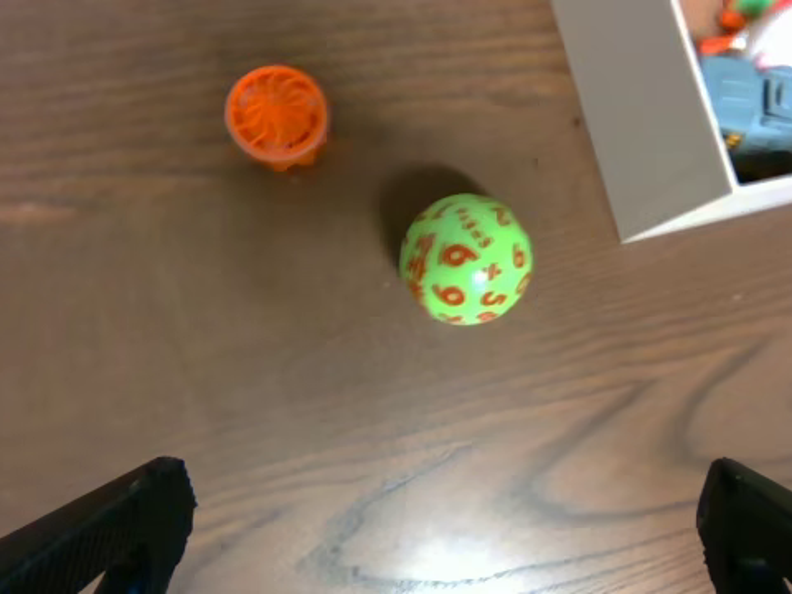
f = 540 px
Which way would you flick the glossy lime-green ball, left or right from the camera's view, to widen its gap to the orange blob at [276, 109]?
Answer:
right
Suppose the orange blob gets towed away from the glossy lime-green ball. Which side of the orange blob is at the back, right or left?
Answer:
right
